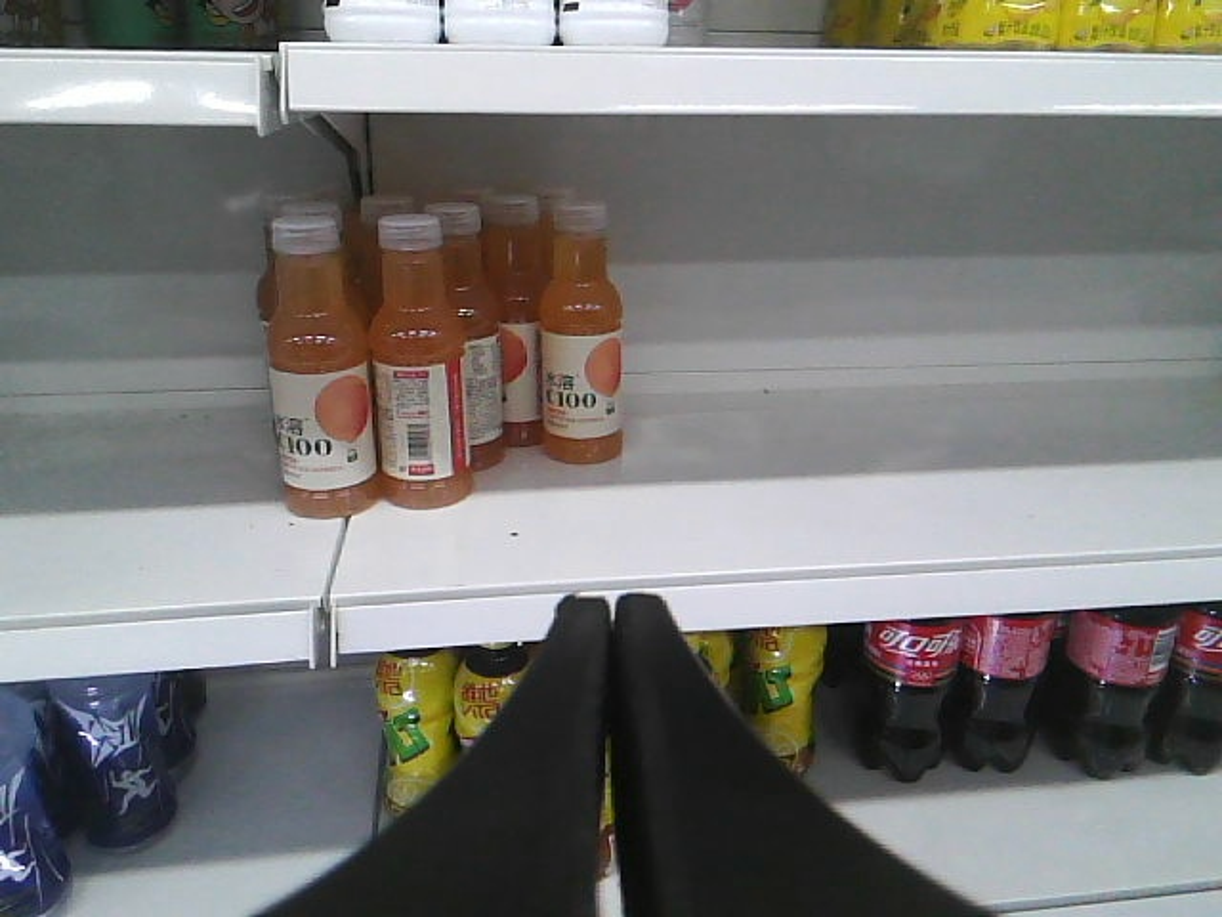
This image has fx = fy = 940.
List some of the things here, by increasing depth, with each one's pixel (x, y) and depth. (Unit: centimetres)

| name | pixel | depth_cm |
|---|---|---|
| orange juice bottle | [317, 344] | 60.5 |
| orange juice bottle | [331, 209] | 61.2 |
| orange juice bottle | [417, 339] | 61.9 |
| orange juice bottle | [367, 255] | 64.6 |
| orange juice bottle | [470, 295] | 66.7 |
| orange juice bottle | [581, 310] | 69.8 |
| orange juice bottle | [512, 253] | 71.9 |
| orange juice bottle | [548, 197] | 75.5 |
| dark cola bottle | [911, 665] | 78.8 |
| dark cola bottle | [1117, 658] | 79.4 |
| dark cola bottle | [988, 721] | 82.1 |
| dark cola bottle | [1186, 711] | 82.6 |

